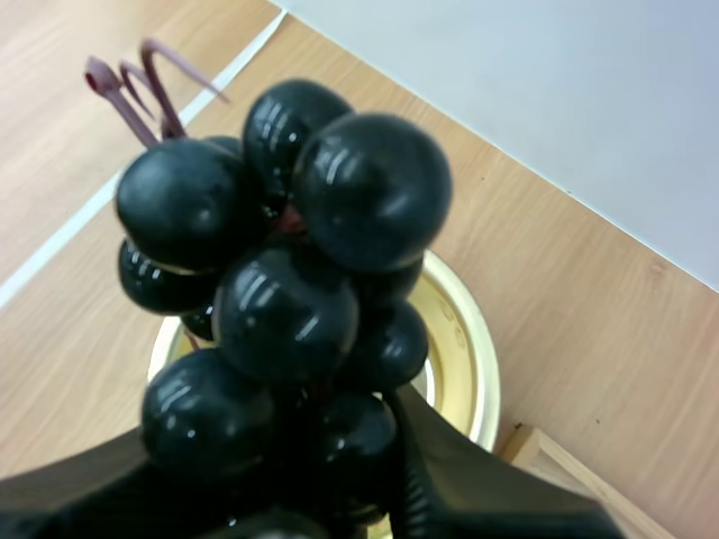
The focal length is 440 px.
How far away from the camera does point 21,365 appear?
27.9 cm

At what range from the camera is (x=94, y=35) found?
13.72 inches

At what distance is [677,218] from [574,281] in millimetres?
67

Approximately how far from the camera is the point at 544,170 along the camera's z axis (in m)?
0.300

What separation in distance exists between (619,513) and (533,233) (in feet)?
0.557

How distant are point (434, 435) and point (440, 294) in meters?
0.135

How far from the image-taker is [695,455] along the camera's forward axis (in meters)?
0.254

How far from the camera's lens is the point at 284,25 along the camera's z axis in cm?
34.6

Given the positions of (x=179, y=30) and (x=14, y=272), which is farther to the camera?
(x=179, y=30)

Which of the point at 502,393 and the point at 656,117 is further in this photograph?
the point at 502,393

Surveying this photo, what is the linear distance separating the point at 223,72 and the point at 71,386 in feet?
0.818

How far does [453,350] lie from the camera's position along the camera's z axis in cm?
20.8

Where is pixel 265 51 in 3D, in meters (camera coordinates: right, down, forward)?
(-0.076, -0.176, 0.340)

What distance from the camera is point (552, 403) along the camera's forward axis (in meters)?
0.264

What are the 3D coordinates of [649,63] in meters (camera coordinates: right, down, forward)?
(0.128, -0.094, 0.192)

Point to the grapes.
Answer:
(280, 303)

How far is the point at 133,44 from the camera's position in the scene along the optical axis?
0.345 m

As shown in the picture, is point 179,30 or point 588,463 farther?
point 179,30
